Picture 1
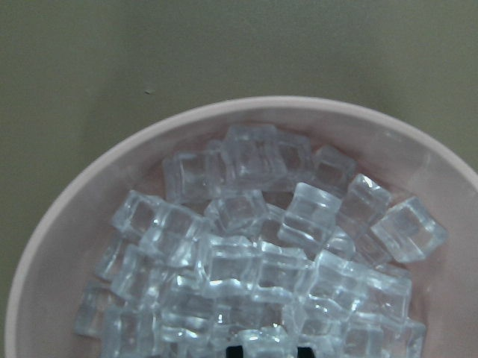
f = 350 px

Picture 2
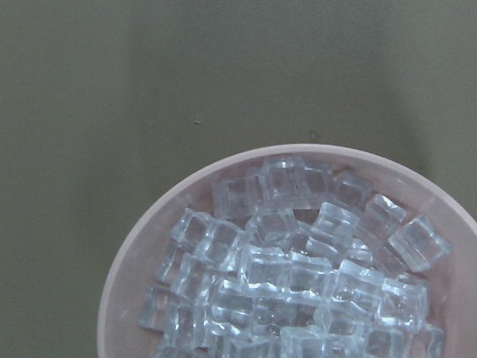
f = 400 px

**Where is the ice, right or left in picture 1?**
Right

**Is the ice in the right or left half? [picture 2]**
Right

